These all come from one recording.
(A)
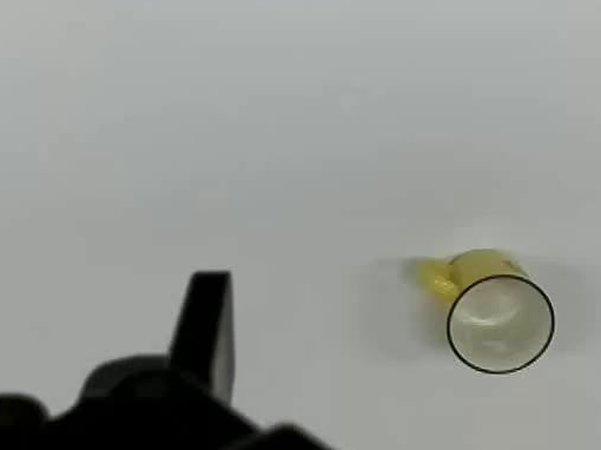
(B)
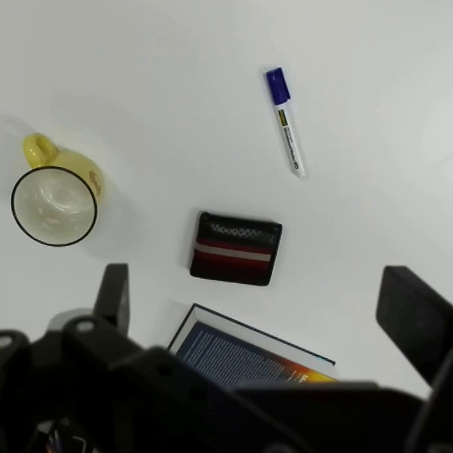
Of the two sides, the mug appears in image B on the left.
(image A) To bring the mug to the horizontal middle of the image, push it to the left.
